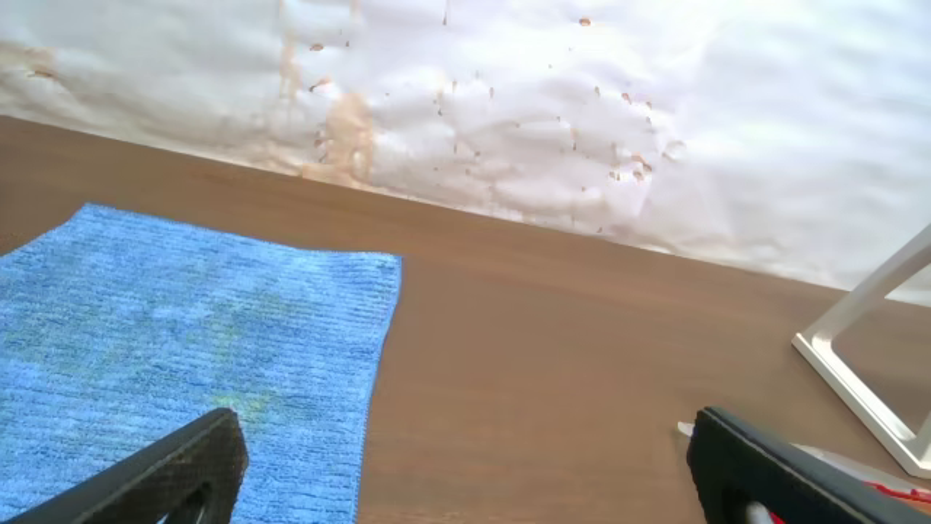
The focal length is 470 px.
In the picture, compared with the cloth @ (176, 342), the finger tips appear lower.
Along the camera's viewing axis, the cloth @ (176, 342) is 31.9cm out.
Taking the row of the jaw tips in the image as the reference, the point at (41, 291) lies above it.
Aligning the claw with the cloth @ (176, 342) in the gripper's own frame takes 20.2cm left and 11.6cm down.
